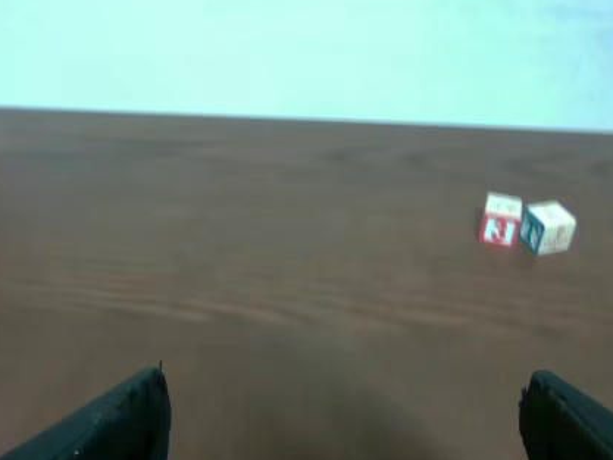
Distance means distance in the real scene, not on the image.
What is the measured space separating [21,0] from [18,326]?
0.452 m

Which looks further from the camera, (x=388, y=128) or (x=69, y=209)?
(x=388, y=128)

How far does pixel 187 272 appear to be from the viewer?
38.7 cm

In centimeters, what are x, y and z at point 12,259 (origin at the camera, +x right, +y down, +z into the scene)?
(-24.1, 2.4, 41.2)

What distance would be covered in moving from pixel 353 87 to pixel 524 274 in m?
0.332

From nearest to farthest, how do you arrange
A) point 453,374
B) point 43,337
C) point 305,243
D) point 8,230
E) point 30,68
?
1. point 453,374
2. point 43,337
3. point 305,243
4. point 8,230
5. point 30,68

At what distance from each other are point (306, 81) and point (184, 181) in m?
0.207

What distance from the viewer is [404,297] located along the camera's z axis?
1.160ft

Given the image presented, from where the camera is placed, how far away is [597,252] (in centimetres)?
38.7

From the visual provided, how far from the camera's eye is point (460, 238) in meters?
0.409

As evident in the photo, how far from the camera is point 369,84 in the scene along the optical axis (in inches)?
23.19

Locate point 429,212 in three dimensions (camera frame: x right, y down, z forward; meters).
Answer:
(0.118, -0.017, 0.446)

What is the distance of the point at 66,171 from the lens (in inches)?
21.09

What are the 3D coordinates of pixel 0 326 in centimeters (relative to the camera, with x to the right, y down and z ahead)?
(-21.1, 6.7, 34.9)

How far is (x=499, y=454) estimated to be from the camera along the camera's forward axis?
0.822 ft

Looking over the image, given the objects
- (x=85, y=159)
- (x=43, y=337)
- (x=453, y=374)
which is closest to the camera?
(x=453, y=374)

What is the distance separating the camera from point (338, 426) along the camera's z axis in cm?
27.0

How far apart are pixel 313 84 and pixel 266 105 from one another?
0.069 metres

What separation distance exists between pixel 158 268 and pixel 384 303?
7.21 inches

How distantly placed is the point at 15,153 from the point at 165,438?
584 millimetres

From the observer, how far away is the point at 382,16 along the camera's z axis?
0.541m

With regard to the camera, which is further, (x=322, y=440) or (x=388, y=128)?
(x=388, y=128)

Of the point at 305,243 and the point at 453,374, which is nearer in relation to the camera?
the point at 453,374
